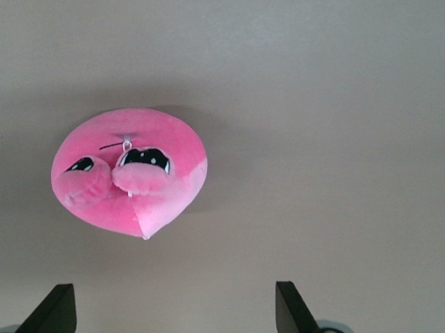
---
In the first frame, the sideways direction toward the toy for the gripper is left.
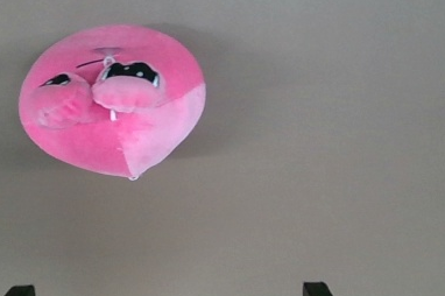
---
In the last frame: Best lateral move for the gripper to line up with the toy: left.
